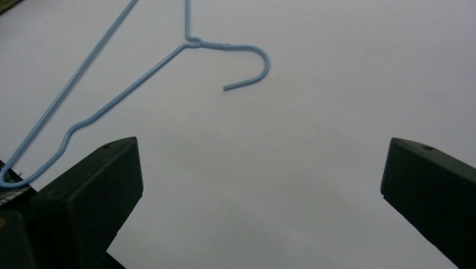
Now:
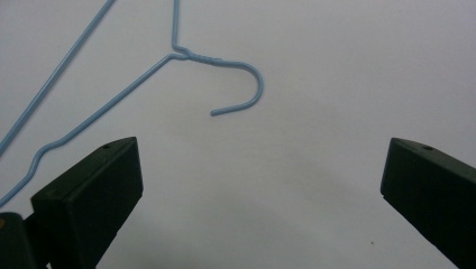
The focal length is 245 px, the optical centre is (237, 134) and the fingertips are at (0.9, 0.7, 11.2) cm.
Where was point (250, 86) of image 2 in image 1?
[258, 64]
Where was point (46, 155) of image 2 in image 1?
[76, 132]
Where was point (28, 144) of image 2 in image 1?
[60, 124]
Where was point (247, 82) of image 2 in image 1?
[254, 61]
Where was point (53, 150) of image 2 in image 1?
[82, 129]
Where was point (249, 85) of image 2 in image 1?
[257, 63]
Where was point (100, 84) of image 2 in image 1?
[122, 73]
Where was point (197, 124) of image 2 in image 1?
[210, 99]
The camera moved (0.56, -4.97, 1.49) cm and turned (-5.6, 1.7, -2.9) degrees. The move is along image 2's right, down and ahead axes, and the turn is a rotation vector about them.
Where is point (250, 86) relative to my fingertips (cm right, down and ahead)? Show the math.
Same point in image 1: (258, 64)
Lens distortion: small
Corrected for the turn = (258, 64) rotated by (5.6, -1.7, 2.9) degrees = (256, 39)
Shift in y = 39 - 86 = -47 px
Pixels from centre = 39 - 134 = -95 px
Depth = (focal length × move down - pixels from centre × move ahead) / shift = (245 × (-4.97) - (-95) × 1.49) / (-47) = (-1217.65 - (-141.55)) / (-47) = -1076.1 / (-47) = 22.9 cm
Right of the camera = (x - centre x) × depth / focal length = (250 - 237) × 22.9 / 245 = 1.2 cm
Down from the camera = (y - centre y) × depth / focal length = (86 - 134) × 22.9 / 245 = -4.5 cm
From the fingertips = (right, down, depth) - fingertips = (1.2, -4.5, 22.9) - (0.9, 0.7, 11.2) = (0.3, -5.2, 11.7) cm
If I closed now, would that point be between the fingertips? no
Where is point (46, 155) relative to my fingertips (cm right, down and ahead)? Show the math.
Same point in image 1: (76, 132)
Lens distortion: small
Corrected for the turn = (76, 132) rotated by (5.6, -1.7, 2.9) degrees = (65, 99)
Shift in y = 99 - 155 = -56 px
Pixels from centre = 99 - 134 = -35 px
Depth = (focal length × move down - pixels from centre × move ahead) / shift = (245 × (-4.97) - (-35) × 1.49) / (-56) = (-1217.65 - (-52.15)) / (-56) = -1165.5 / (-56) = 20.8 cm
Right of the camera ≈ -16.4 cm
Down from the camera ≈ 1.8 cm
From the fingertips = (right, down, depth) - fingertips = (-16.4, 1.8, 20.8) - (0.9, 0.7, 11.2) = (-17.3, 1.1, 9.6) cm
If I closed now, would that point be between the fingertips? no
